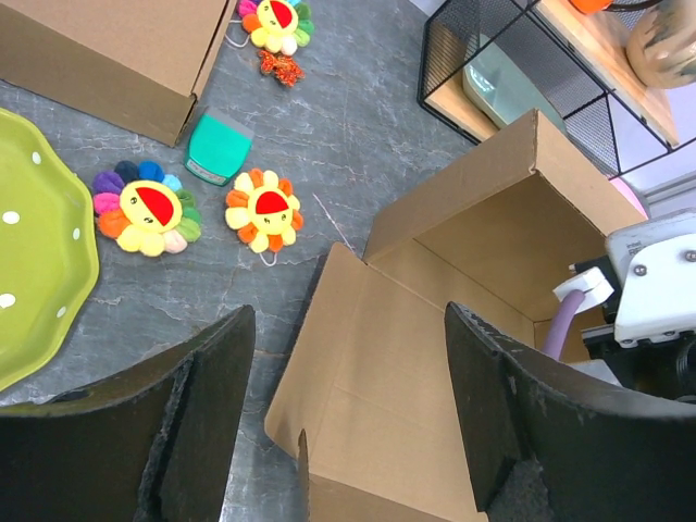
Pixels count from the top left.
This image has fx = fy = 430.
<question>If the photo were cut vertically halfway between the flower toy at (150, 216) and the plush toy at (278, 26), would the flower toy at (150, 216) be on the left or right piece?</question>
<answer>Left</answer>
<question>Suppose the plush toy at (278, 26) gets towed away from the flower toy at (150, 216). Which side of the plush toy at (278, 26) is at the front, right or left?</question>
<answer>Right</answer>
